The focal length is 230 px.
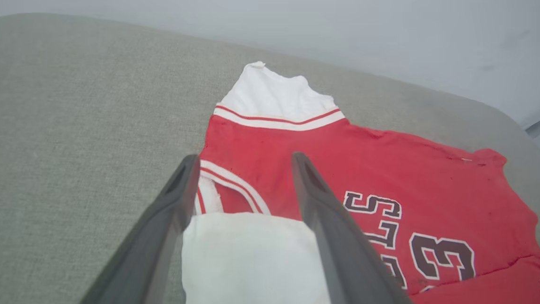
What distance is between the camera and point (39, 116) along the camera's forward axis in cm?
20.9

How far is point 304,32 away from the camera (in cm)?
55.0

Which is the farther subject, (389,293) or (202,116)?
(202,116)

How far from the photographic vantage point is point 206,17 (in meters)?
0.505

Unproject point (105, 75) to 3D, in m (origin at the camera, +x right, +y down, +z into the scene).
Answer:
(-0.197, -0.092, 0.261)

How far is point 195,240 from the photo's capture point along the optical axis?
190mm

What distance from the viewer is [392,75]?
673mm

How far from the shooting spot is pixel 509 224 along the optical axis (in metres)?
0.304

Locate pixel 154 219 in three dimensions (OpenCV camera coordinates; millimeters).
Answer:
(-35, 21, 69)

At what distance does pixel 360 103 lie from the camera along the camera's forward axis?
36.5 cm

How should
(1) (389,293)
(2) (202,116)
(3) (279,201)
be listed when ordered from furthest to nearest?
(2) (202,116)
(3) (279,201)
(1) (389,293)

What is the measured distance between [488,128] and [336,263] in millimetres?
563

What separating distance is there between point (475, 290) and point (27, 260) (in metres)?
0.399

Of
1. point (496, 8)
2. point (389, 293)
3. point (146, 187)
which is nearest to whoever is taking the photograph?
point (389, 293)

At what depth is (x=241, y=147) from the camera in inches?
9.77

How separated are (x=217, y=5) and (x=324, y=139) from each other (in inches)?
15.90

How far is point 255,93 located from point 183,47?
0.480 feet

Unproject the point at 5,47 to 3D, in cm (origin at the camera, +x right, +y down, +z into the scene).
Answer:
(-33.3, -13.2, 25.2)

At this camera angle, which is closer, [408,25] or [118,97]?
[118,97]

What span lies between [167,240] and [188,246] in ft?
0.439

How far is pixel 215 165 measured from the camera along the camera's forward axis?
227mm

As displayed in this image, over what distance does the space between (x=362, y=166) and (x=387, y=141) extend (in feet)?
0.243

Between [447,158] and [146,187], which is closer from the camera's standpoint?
[146,187]
